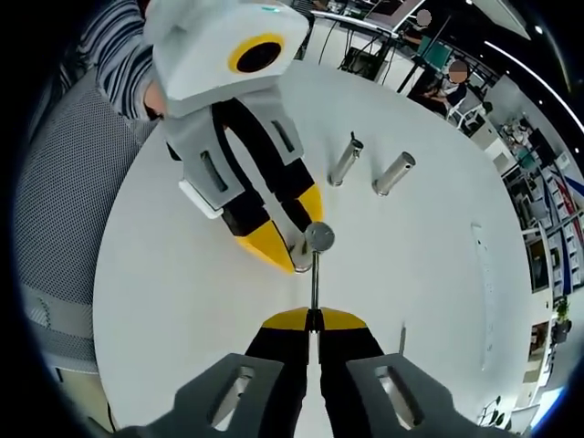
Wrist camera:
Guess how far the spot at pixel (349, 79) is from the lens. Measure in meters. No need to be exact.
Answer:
0.38 m.
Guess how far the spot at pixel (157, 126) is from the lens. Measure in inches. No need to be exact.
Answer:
About 8 in from the camera.
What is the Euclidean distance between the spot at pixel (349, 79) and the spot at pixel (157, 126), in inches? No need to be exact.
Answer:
I get 18 in.
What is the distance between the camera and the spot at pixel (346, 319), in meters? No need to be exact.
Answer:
0.09 m.
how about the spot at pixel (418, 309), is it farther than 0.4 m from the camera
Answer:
no
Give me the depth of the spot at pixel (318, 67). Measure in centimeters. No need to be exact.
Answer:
I'd say 38 cm.
